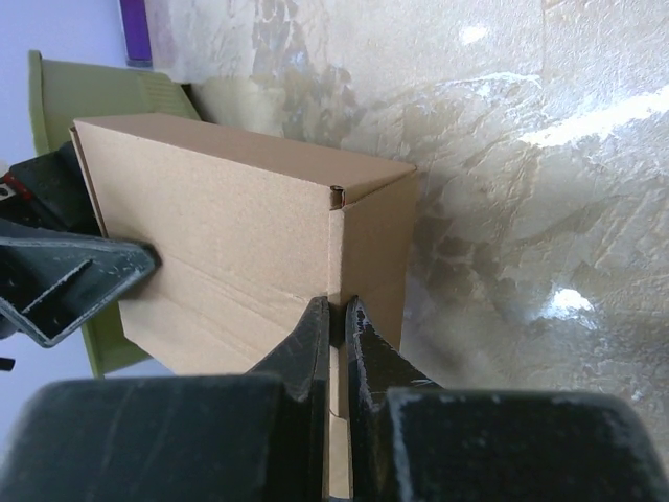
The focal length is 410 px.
camera-to-pixel <78, 335> distance (millimeters): 720
Euclidean pixel <482, 355>–pixel <76, 282> (millimeters): 214
pixel <188, 315> vs pixel <482, 355> farther: pixel <188, 315>
